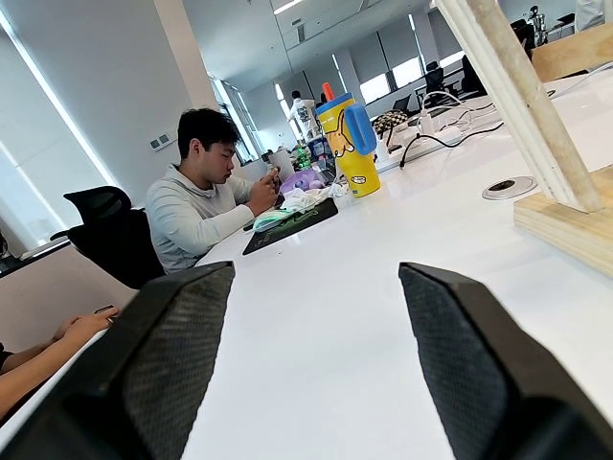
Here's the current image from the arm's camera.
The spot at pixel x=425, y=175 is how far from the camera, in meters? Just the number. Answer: 0.595
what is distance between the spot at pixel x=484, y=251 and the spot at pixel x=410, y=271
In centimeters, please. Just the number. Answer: 23.2
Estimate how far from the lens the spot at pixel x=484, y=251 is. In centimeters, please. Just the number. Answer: 27.9
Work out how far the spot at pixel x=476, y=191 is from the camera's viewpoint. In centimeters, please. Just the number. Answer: 41.3
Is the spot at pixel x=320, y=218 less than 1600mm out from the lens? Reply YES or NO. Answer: YES
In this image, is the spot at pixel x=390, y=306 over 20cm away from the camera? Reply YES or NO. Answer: YES
